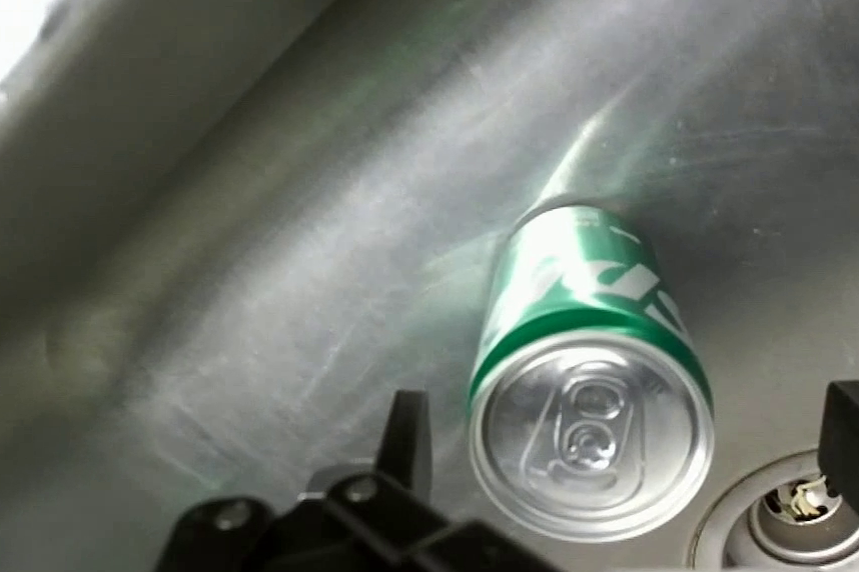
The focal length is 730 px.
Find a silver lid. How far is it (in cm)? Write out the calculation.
Position in the image: (590, 409)
Edge pixels: (473, 418), (709, 454)
Span in the image = sqrt((709 - 473)**2 + (454 - 418)**2) = 239 px
Actual span ~ 5.2 cm
Depth = focal length * actual span / span in the image = 730 * 5.2 / 239 = 15.9 cm
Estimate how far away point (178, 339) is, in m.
0.26
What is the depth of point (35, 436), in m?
0.24
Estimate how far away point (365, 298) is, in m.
0.26
